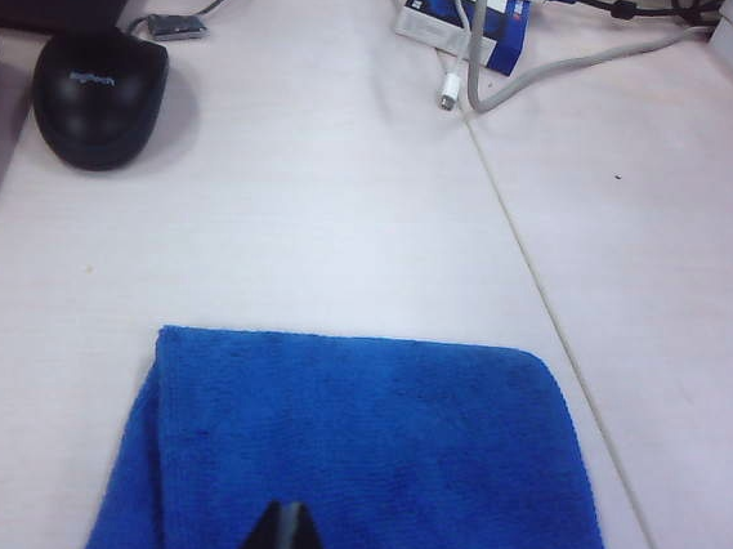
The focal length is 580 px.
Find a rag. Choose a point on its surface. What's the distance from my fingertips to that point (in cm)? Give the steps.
Where the fingertips would meet: at (287, 510), depth ≈ 9.5 cm
Rag: at (347, 468), depth ≈ 20.4 cm
Forward = object depth − fingertip depth = 20.4 − 9.5 = 10.9 cm
Right of the fingertips ≈ 1.0 cm
Down from the fingertips ≈ 2.9 cm
Straight-line distance = √(forward² + right² + down²) = √(10.9² + 1.0² + 2.9²) = 11.3 cm
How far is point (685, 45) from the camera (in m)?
0.59
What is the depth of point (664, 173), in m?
0.42
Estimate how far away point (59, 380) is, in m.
0.22
